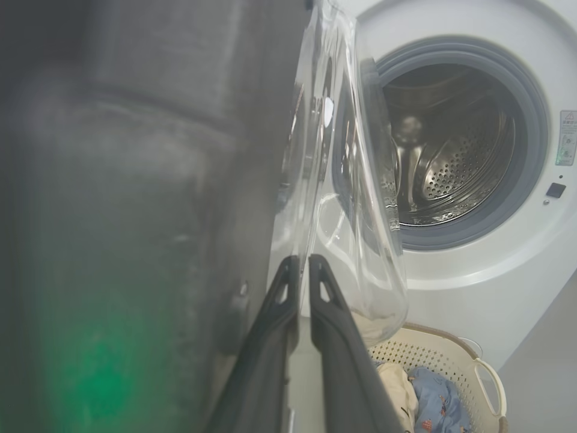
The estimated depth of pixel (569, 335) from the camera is 31.2 inches.
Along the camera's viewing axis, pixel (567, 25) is 13.6 inches out.
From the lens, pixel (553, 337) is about 30.7 inches away.
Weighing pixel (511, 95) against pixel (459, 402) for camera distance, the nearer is pixel (511, 95).
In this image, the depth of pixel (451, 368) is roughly 22.2 inches.
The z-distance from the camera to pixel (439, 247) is 20.6 inches.
